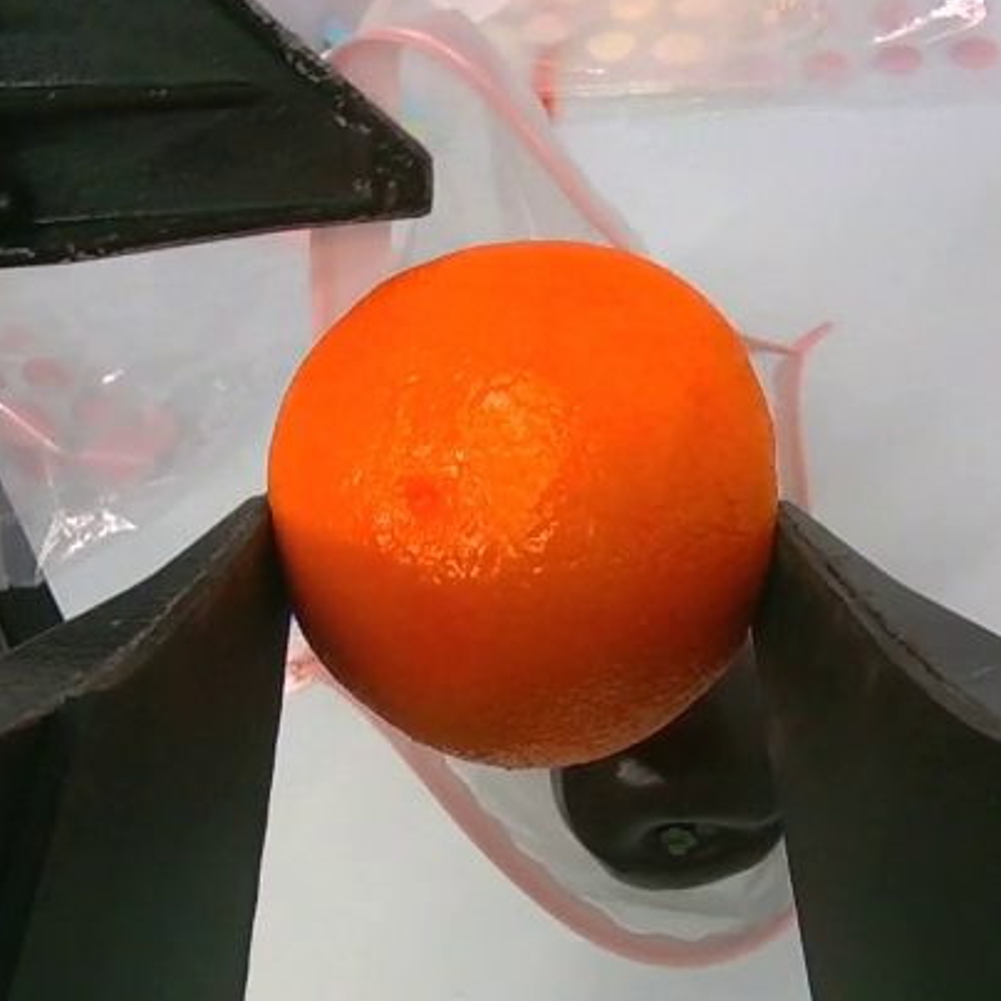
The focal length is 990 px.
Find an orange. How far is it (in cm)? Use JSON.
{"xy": [524, 449], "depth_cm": 11.8}
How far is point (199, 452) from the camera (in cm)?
50.4
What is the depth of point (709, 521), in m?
0.12
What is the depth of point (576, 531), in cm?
11.7
